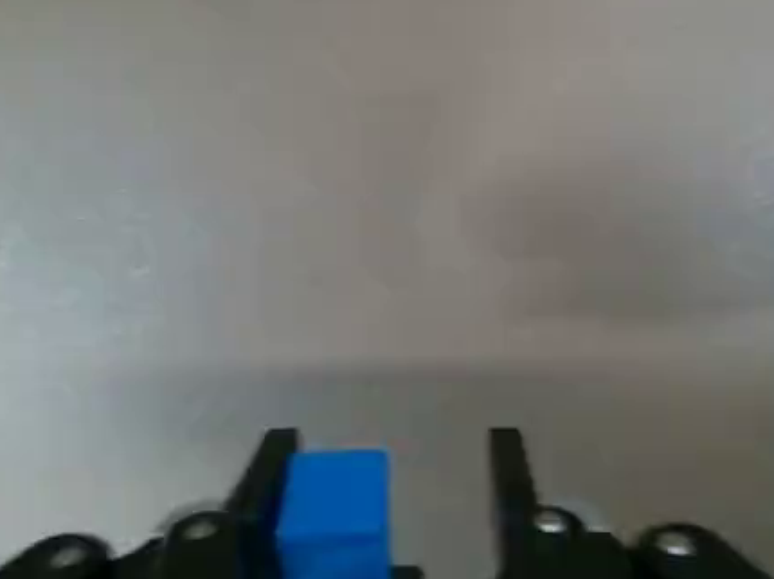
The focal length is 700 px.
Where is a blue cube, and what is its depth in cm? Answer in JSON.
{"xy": [335, 522], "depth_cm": 11.8}
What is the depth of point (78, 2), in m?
0.174
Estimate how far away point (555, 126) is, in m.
0.172
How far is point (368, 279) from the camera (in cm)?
19.5
